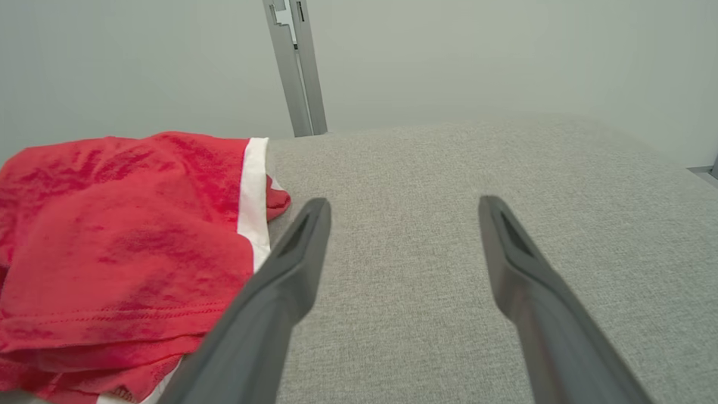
Input: please estimate depth for the garment seen at (111, 239)
[centimeters] Just the number.
Output: 21.9
Input: In this picture, how far from the camera is pixel (99, 271) (centimeters)? Just the number.
Output: 21.1
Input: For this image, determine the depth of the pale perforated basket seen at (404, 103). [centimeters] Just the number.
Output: Not in frame
Input: I need the actual distance from pixel (407, 78) to pixel (225, 28), not the on-screen one. [centimeters] Just the number.
Output: 33.2
